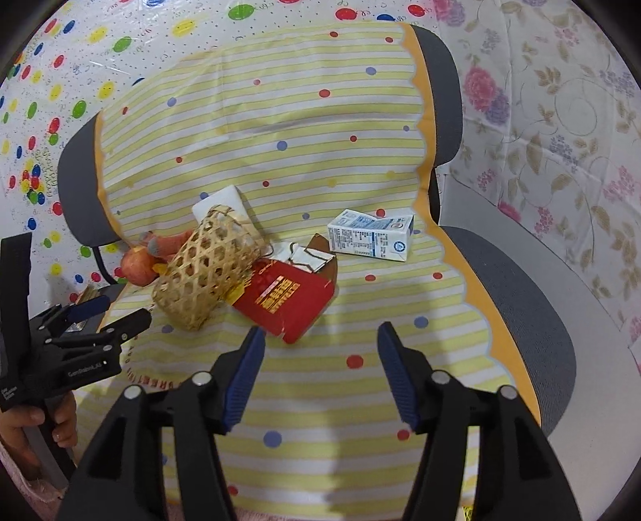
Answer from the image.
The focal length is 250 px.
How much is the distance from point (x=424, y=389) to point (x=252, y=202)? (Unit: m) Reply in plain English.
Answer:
distance from point (x=424, y=389) to point (x=252, y=202) is roughly 0.346 m
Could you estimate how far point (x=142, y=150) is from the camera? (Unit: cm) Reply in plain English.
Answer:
From the viewpoint of this photo, point (x=142, y=150) is 27.9 cm away.
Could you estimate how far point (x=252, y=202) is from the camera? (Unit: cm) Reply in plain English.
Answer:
In this image, the depth of point (x=252, y=202) is roughly 35.5 cm.
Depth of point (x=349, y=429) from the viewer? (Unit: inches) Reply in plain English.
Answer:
In camera coordinates, point (x=349, y=429) has a depth of 6.4 in.
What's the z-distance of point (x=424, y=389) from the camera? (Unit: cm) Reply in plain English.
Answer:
Point (x=424, y=389) has a depth from the camera of 7.2 cm.
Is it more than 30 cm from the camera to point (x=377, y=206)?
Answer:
Yep.
